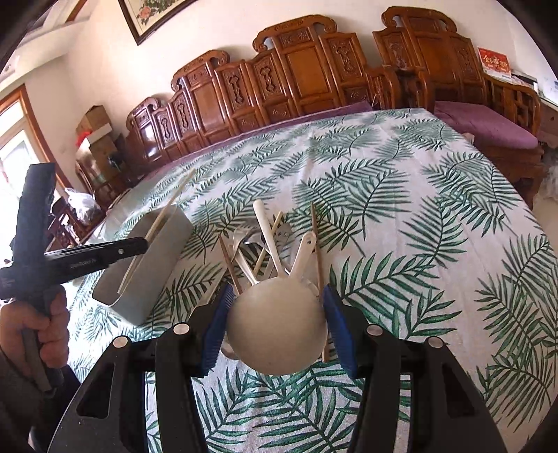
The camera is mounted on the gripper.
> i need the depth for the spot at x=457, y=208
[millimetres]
about 192 mm
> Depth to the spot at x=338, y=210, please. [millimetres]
about 266 mm
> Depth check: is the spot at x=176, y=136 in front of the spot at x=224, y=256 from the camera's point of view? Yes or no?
no
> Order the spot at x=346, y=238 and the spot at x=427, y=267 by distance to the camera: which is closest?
the spot at x=427, y=267
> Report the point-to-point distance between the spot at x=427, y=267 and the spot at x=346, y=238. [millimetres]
about 95 mm
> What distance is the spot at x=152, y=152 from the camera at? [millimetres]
about 1573 mm
